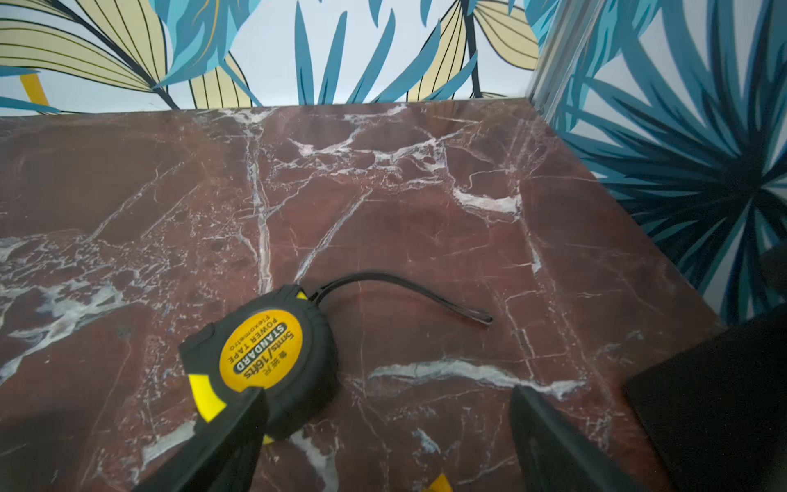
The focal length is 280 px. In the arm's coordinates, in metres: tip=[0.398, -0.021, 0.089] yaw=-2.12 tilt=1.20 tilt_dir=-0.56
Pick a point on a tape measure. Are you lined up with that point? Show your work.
Tape measure: at (263, 353)
Where the gripper would land if lowered straight down: (383, 440)
Error right in the picture ≈ -0.062 m
Error up in the picture ≈ 0.028 m
Picture right, in the arm's axes = (cos(yaw), sin(yaw)) = (cos(-2.12), sin(-2.12)) = (-0.522, -0.853)
Picture up, in the arm's axes = (-sin(yaw), cos(yaw)) = (0.853, -0.522)
Move = error right · picture right + error up · picture up = -0.062 · (-0.522, -0.853) + 0.028 · (0.853, -0.522) = (0.056, 0.038) m
New position = tip + move = (0.398, -0.021) + (0.056, 0.038) = (0.454, 0.017) m
Distance to move = √(0.056² + 0.038²) = 0.068 m
Lined up (within 0.02 m)? 0.068 ≥ 0.02, so no
